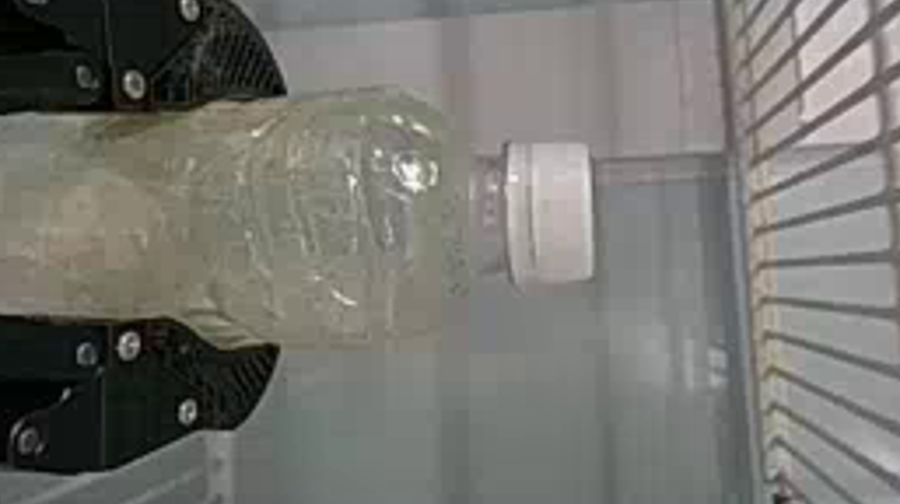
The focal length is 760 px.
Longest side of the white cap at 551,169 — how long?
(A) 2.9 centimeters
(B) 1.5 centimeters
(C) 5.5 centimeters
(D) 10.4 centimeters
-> (A)
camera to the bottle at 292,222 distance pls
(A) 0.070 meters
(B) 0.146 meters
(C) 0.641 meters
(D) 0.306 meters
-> (B)
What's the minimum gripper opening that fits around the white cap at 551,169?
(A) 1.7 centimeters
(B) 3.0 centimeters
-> (A)
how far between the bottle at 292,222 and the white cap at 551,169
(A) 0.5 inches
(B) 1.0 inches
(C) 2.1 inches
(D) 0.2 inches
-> (C)
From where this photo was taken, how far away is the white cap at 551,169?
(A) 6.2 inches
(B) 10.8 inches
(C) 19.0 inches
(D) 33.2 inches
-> (A)
